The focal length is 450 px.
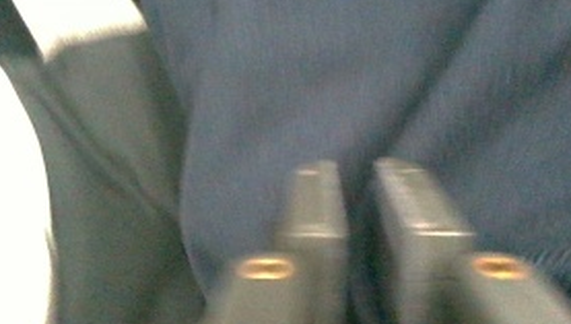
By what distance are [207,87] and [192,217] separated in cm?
4.7

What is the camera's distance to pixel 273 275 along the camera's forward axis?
0.067 meters

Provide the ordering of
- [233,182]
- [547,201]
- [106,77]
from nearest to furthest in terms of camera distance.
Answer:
[547,201] → [233,182] → [106,77]

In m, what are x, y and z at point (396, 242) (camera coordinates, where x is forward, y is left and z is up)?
(0.081, -0.021, -0.015)

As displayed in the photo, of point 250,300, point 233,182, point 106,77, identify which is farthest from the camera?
point 106,77

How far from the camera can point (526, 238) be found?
10.4cm

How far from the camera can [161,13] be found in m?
0.193

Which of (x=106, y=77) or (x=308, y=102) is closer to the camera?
(x=308, y=102)

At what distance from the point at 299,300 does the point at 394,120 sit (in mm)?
80

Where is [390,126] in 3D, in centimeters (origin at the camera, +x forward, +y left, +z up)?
(12.9, -3.1, 1.0)

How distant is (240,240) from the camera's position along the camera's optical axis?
0.414 feet

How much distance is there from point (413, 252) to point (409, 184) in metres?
0.020

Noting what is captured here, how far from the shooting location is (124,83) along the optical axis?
29.9 cm

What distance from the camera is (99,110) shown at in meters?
0.288

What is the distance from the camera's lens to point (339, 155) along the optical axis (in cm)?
12.6

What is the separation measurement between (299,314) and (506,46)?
0.409 feet

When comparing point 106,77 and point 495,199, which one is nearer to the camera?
point 495,199

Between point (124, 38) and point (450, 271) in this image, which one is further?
point (124, 38)

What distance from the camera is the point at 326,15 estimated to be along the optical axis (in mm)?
154

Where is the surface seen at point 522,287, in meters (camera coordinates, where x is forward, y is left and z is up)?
(0.061, -0.034, -0.018)

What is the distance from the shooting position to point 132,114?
285 mm

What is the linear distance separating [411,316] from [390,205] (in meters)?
0.021
